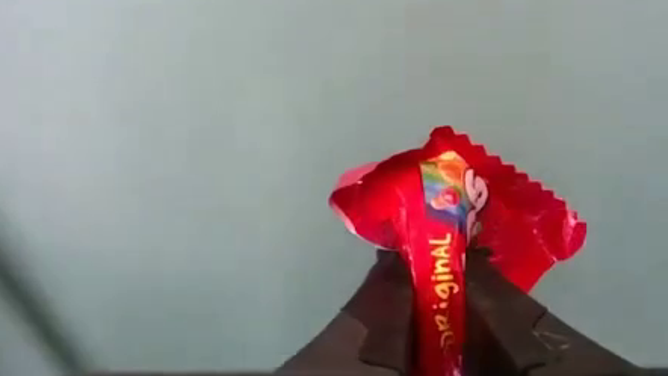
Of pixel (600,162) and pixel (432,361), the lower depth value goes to pixel (432,361).
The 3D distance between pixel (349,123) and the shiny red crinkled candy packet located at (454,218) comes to 6.8 centimeters.
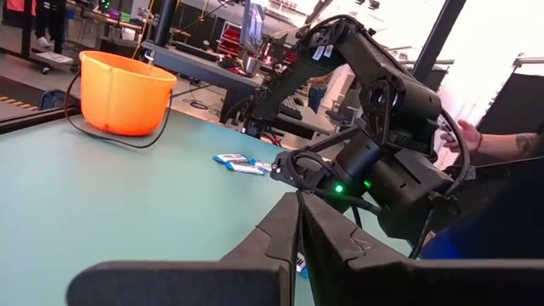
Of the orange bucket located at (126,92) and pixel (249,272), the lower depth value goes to pixel (249,272).
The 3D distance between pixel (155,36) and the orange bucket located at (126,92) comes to 70.7 centimeters.
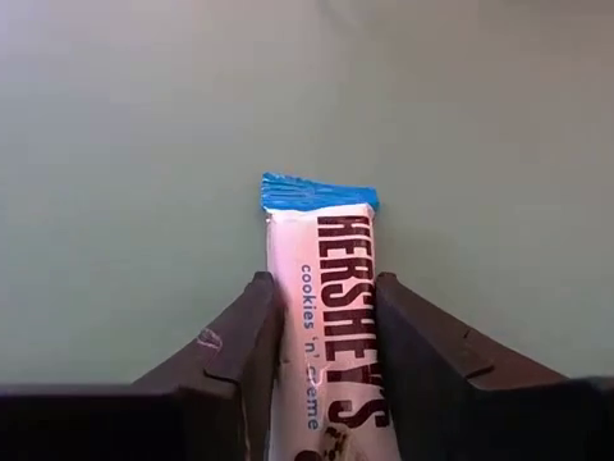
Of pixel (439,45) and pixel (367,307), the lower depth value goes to pixel (367,307).
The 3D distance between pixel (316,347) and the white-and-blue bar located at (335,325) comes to 0.7 centimeters.
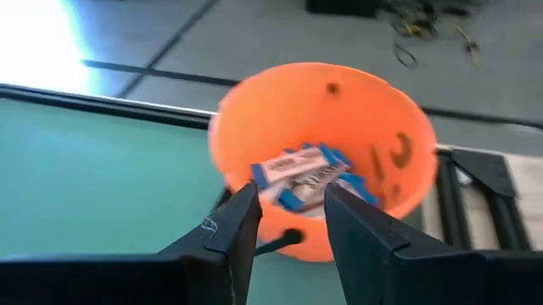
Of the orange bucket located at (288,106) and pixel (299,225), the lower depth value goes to pixel (299,225).
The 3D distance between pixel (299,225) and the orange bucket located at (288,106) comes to 14.2 centimeters.
